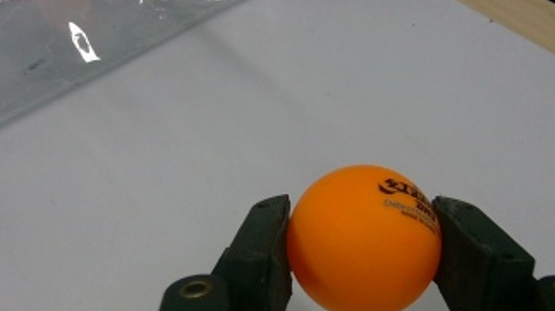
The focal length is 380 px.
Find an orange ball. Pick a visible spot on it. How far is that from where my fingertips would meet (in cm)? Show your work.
Where the fingertips would meet: pixel (360, 225), depth ~ 11.2 cm
Orange ball: pixel (363, 236), depth ~ 7.5 cm
Forward = object depth - fingertip depth = 7.5 - 11.2 = -3.7 cm
Right of the fingertips ~ -0.2 cm
Down from the fingertips ~ 0.0 cm
Total distance = sqrt(forward**2 + right**2 + down**2) = sqrt((-3.7)**2 + (-0.2)**2 + 0.0**2) = 3.7 cm
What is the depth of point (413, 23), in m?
0.27
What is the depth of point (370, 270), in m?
0.07
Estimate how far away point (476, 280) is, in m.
0.07
